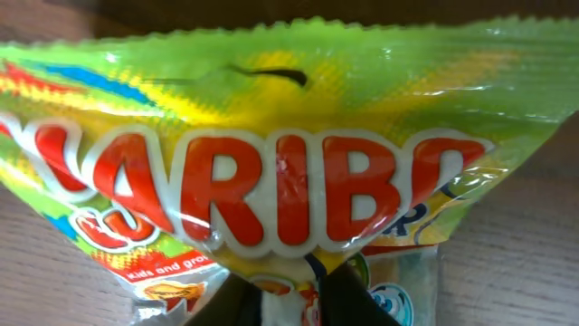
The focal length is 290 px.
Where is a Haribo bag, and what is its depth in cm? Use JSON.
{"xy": [274, 146], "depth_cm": 6.4}
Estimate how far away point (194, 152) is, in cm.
6.5
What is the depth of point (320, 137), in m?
0.066
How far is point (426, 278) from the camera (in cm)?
10.7
